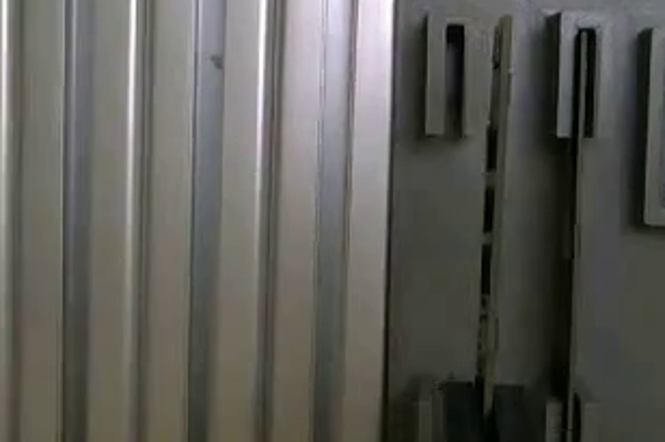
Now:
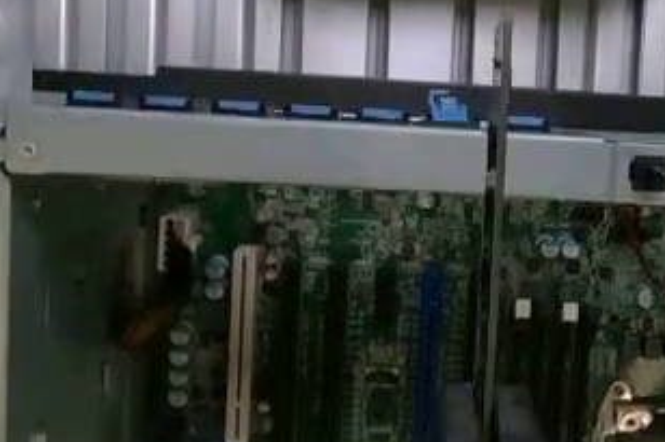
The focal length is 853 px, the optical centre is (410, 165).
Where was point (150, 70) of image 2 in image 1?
out of view
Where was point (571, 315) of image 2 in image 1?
out of view
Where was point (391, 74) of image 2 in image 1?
out of view
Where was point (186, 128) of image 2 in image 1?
out of view
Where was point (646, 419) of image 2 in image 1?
out of view
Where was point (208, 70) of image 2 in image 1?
out of view
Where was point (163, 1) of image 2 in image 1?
out of view
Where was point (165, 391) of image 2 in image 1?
out of view
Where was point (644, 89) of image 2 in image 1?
out of view
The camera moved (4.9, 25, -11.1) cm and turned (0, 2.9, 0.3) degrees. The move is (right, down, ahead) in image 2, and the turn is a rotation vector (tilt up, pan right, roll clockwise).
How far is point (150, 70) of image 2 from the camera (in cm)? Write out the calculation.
In image 1: out of view, so can't triangulate
Estimated depth ≈ 38.5 cm
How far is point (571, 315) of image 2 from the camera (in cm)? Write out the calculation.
In image 1: out of view, so can't triangulate
Estimated depth ≈ 36.6 cm
